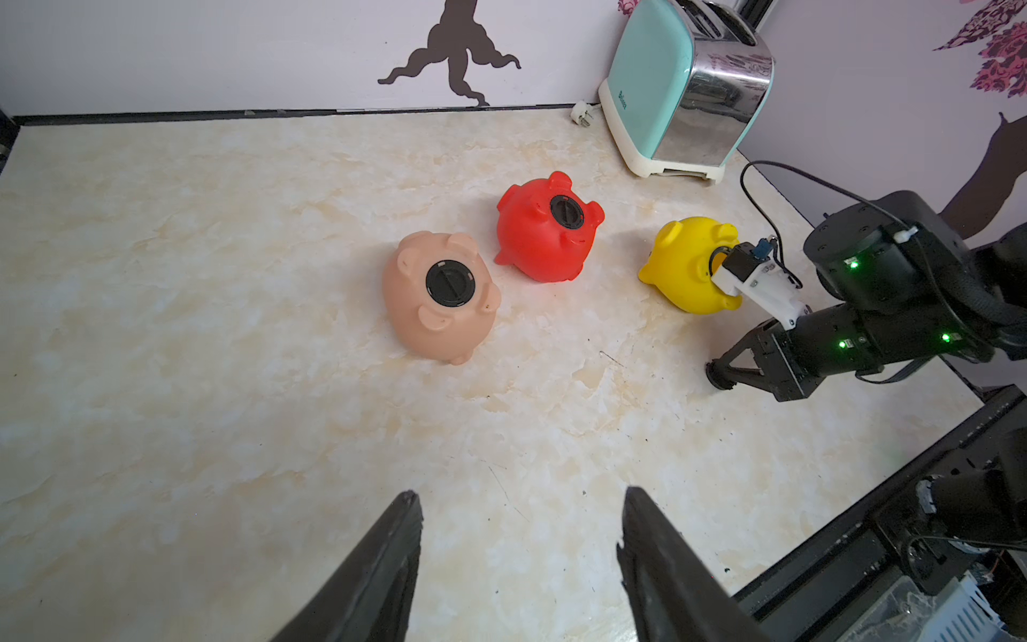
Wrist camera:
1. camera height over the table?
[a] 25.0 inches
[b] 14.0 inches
[b] 14.0 inches
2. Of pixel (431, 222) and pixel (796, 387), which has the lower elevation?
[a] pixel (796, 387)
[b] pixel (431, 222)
[b] pixel (431, 222)
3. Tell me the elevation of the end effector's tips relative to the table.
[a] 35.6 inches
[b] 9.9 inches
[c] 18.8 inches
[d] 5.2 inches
[b] 9.9 inches
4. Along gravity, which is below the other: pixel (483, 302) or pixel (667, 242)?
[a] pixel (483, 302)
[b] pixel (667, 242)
[b] pixel (667, 242)
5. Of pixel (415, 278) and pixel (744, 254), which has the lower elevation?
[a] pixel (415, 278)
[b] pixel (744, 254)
[a] pixel (415, 278)
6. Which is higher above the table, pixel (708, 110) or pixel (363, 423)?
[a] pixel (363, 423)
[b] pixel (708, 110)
[b] pixel (708, 110)
